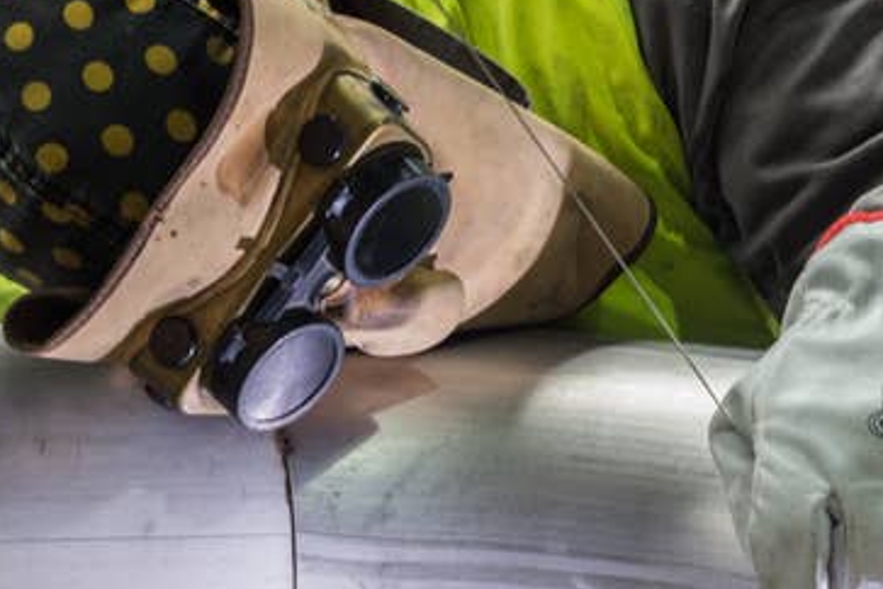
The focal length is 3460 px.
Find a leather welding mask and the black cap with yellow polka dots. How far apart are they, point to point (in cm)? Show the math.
Leather welding mask: pixel (341, 215), depth: about 153.3 cm
Black cap with yellow polka dots: pixel (66, 74), depth: about 155.7 cm
Gap in the image plane: about 14.0 cm
Depth gap = 155.7 - 153.3 = 2.4 cm
Total distance = sqrt(gap in the image plane^2 + depth gap^2) = sqrt(14.0^2 + 2.4^2) = 14.2 cm
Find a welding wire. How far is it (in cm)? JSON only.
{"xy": [529, 132], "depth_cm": 167.4}
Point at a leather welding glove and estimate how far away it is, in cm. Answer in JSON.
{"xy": [869, 446], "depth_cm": 142.4}
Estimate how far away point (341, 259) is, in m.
1.541
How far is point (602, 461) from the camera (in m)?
1.596
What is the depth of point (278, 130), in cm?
153.1
